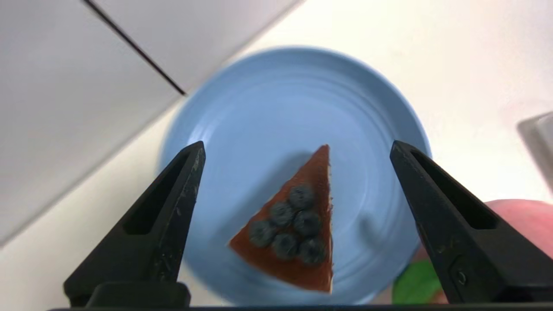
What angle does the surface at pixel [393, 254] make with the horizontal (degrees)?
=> 52 degrees.
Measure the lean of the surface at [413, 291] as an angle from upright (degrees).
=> 24 degrees.
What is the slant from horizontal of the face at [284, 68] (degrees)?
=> 32 degrees.
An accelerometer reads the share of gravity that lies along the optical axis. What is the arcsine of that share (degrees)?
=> 74 degrees.
